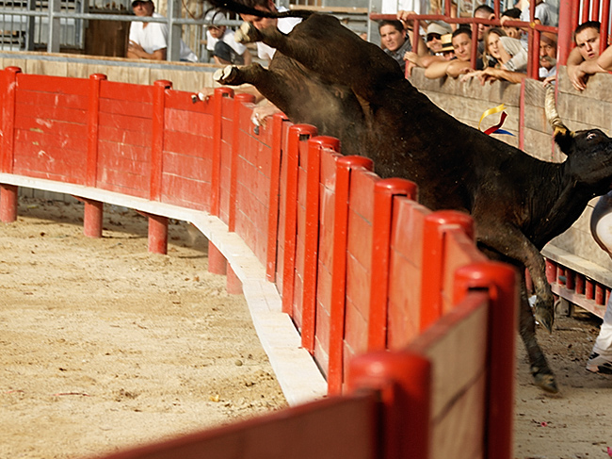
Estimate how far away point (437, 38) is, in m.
23.750
